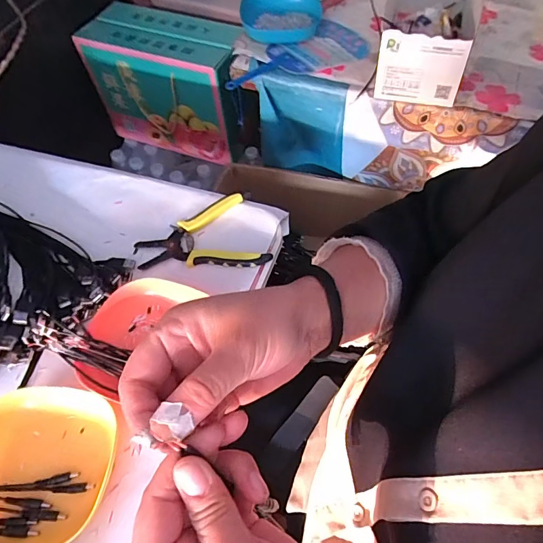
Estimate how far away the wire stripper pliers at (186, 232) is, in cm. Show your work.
Edges: (134, 253), (242, 197)
Real span parallel to the image plane ≈ 15.6 cm
Span in pixels = √((242 − 134)² + (253 − 197)²) = 122 px
Focal length ≈ 400 px
Distance = focal length × real span ÷ span in pixels = 400 × 15.6 ÷ 122 = 51.1 cm
